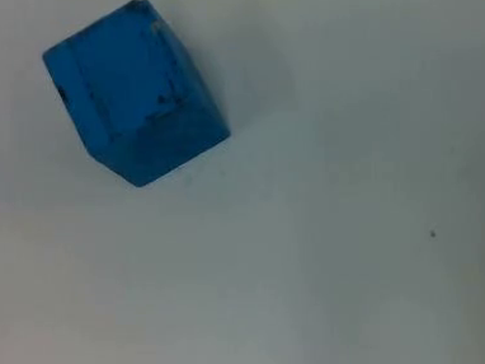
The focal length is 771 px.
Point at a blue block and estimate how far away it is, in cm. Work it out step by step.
Location: (136, 92)
Opposite edges: (93, 23), (175, 168)
Size in the image = √((175 − 93)² + (168 − 23)²) = 167 px
Actual size ≈ 6.8 cm
Distance from the camera = focal length × actual size ÷ size in the image = 771 × 6.8 ÷ 167 = 31.4 cm
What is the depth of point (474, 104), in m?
0.34
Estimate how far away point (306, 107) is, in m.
0.35
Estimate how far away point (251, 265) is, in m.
0.34
